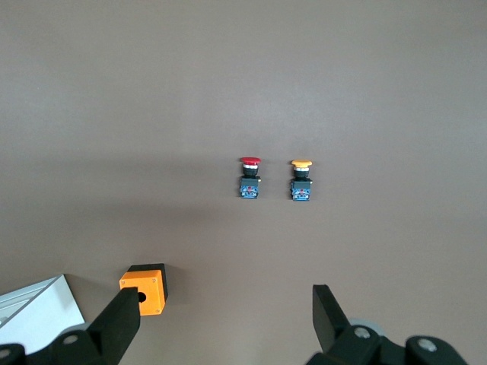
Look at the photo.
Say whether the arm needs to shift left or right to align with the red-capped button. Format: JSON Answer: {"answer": "right"}
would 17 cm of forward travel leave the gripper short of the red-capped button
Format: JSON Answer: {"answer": true}
